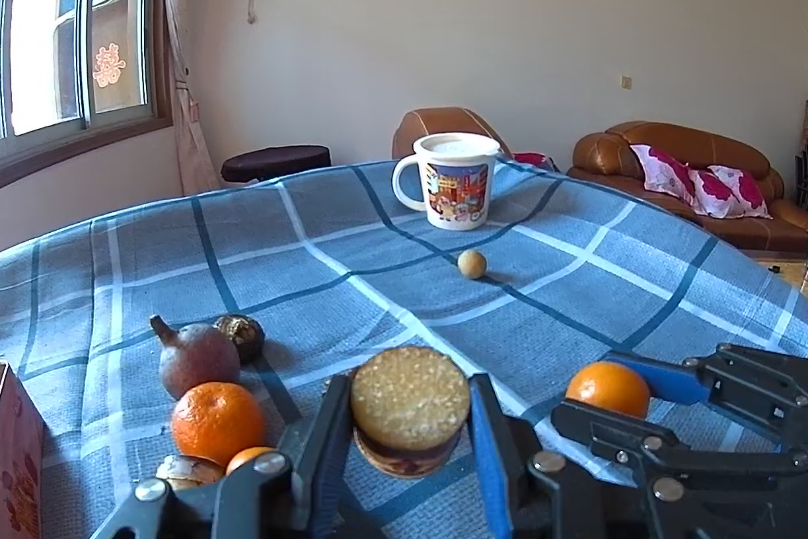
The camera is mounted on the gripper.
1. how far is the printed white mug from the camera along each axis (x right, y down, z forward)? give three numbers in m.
(0.049, -0.127, 0.417)
